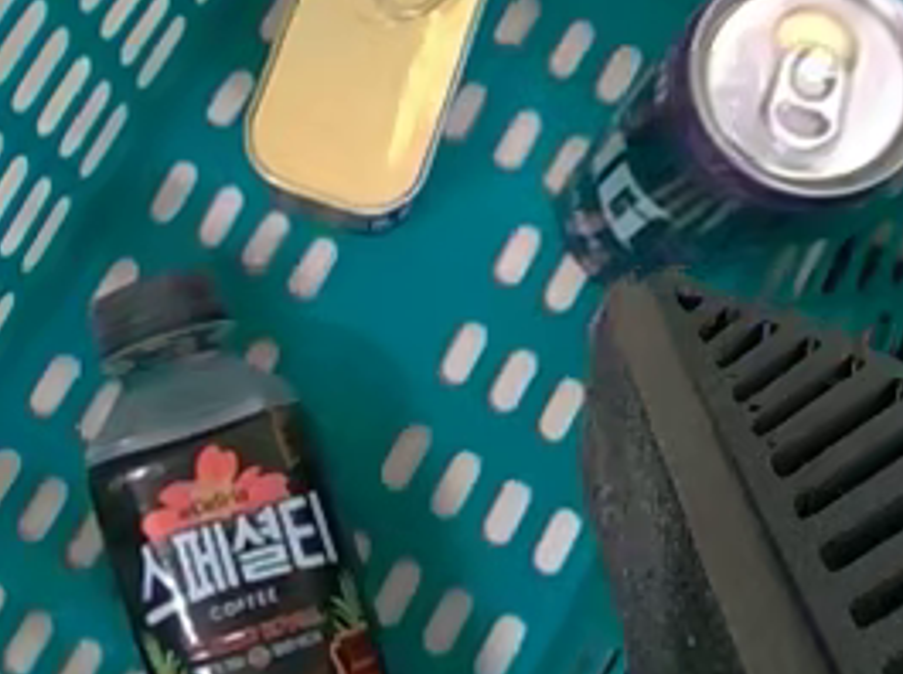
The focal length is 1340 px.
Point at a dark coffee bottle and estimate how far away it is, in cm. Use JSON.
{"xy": [247, 590], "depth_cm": 35.0}
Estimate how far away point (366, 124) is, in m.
0.40
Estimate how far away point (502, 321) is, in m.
0.43
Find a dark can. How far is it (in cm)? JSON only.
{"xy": [792, 97], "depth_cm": 29.2}
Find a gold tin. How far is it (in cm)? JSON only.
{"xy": [366, 56], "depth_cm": 40.5}
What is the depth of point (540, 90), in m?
0.45
